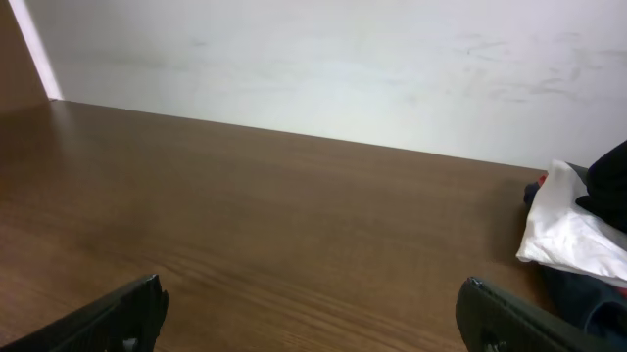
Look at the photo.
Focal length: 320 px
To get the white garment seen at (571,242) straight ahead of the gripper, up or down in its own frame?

Down

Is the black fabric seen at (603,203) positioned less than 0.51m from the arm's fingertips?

Yes

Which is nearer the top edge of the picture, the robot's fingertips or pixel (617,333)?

The robot's fingertips

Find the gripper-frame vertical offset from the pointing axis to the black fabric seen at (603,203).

Down by 0.070m

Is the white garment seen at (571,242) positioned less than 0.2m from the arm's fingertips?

No

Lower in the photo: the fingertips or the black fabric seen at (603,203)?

The fingertips

